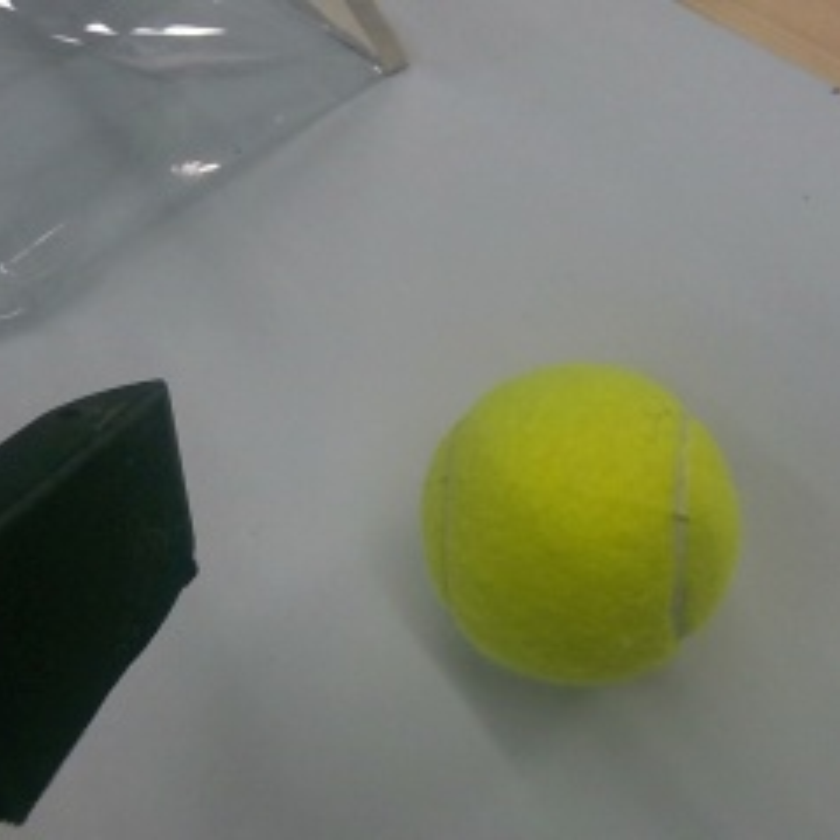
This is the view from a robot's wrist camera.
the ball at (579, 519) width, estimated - 6 cm
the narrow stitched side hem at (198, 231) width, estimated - Narrow stitched side hem not visible
